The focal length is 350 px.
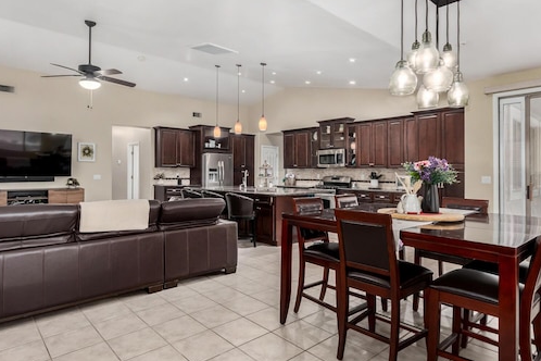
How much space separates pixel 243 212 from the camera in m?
5.52

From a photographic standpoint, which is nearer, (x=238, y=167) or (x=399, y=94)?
(x=399, y=94)

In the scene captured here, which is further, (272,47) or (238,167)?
(238,167)

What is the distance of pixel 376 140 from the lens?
299 inches

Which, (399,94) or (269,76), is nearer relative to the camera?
(399,94)

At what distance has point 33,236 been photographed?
2.68 m

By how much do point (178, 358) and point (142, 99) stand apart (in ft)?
24.8

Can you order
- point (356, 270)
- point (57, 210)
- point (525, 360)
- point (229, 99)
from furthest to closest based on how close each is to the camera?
point (229, 99) → point (57, 210) → point (356, 270) → point (525, 360)

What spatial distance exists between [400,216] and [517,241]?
869mm

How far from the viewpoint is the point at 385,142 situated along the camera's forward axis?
7.45 metres

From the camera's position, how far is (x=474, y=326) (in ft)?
7.97

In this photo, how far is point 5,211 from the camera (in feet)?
8.29

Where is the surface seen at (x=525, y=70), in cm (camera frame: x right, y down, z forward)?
(365, -159, 524)

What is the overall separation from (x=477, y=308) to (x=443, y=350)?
1.34 feet

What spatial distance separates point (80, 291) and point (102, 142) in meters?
5.88

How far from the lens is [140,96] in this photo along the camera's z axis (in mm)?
8573

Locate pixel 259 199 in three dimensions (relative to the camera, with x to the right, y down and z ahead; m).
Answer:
(-0.20, 0.31, 5.85)

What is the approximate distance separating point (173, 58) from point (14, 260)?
500 cm

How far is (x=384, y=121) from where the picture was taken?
7433 mm

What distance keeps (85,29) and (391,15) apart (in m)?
4.40

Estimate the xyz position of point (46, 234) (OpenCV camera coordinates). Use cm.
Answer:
(-181, 43, 274)

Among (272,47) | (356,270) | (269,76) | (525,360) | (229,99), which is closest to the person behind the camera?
(525,360)

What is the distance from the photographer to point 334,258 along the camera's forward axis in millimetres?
2621
